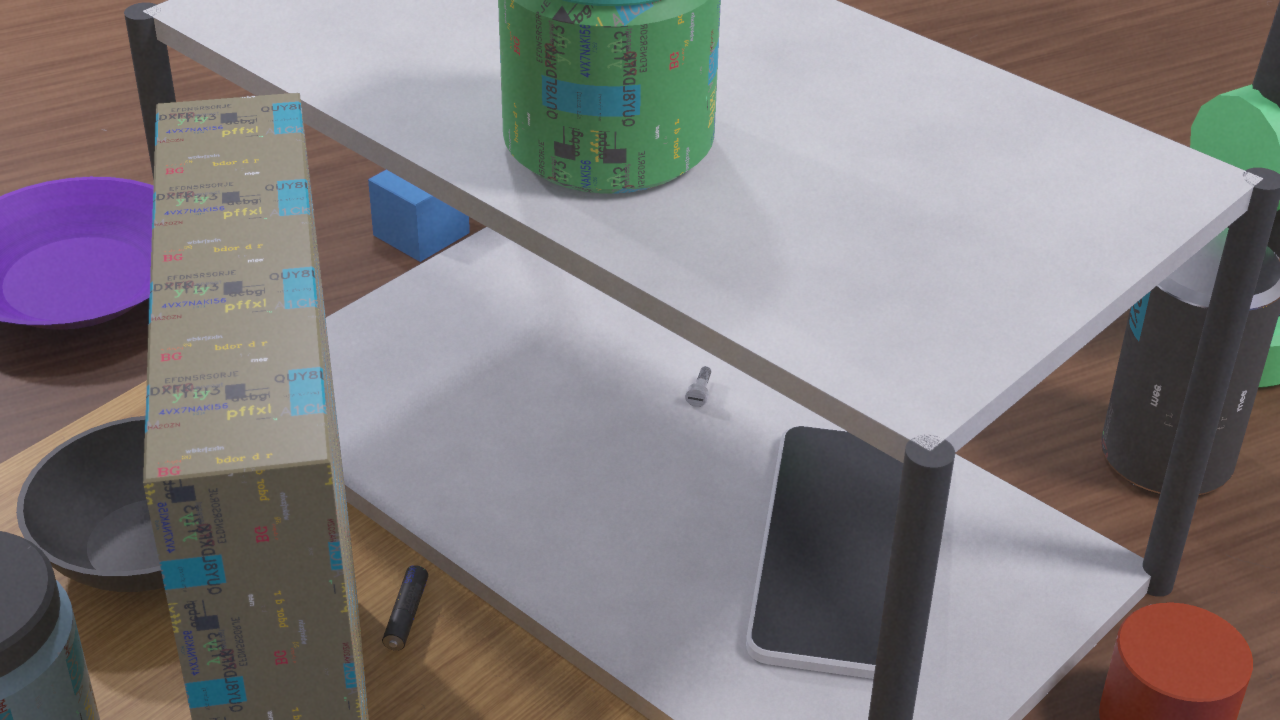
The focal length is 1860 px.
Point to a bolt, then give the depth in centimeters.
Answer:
(699,389), 93.5 centimeters

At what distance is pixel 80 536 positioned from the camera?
34.22 inches

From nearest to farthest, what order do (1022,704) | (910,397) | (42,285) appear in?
1. (910,397)
2. (1022,704)
3. (42,285)

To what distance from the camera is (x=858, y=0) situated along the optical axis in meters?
1.312

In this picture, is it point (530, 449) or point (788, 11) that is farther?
point (530, 449)

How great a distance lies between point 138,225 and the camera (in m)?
1.063

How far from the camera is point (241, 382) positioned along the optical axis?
21.65 inches

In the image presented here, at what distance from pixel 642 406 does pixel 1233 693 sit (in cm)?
32.5

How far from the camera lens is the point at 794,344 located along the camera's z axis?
2.093 ft

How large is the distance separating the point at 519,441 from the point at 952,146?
28.6 cm

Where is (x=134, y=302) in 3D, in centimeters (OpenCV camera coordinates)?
(-26.7, -3.0, 98.1)

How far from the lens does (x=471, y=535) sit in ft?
2.844

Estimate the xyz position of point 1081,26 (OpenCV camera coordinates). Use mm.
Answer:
(306, -231, 1286)

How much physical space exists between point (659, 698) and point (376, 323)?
299 millimetres

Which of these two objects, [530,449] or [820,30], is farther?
[530,449]

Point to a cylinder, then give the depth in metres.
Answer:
(1176, 666), 0.763 metres

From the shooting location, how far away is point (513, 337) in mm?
985

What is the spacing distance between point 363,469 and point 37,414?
0.593ft

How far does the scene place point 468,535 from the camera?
86.7 centimetres
